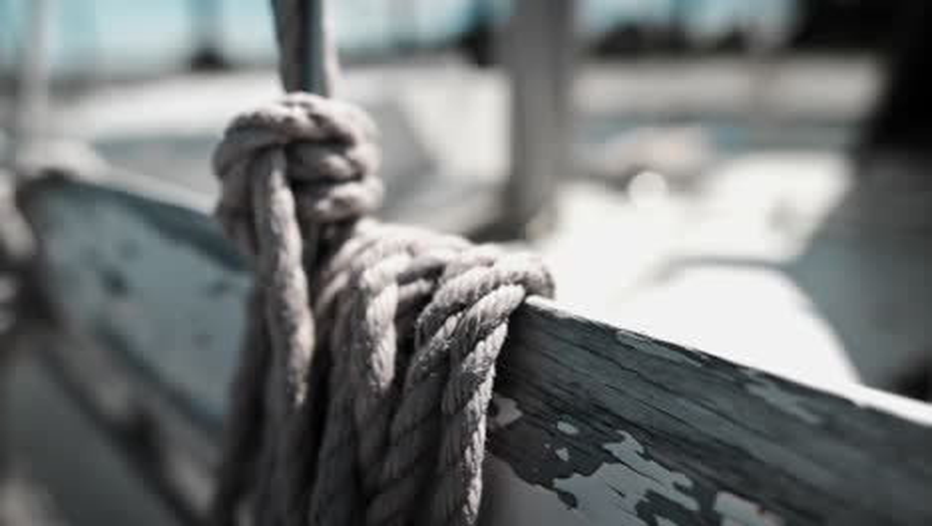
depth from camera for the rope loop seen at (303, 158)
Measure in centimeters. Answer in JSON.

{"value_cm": 33.5}

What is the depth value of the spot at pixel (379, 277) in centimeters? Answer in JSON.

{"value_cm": 29.7}

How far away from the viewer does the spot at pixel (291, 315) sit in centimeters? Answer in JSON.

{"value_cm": 31.7}

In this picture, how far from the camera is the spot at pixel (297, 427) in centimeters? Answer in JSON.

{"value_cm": 31.3}

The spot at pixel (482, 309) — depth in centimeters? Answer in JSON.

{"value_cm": 27.5}

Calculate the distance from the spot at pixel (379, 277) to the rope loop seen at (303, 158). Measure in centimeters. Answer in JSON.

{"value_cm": 8.0}

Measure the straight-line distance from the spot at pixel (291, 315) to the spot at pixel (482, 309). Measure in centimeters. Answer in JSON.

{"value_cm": 9.7}

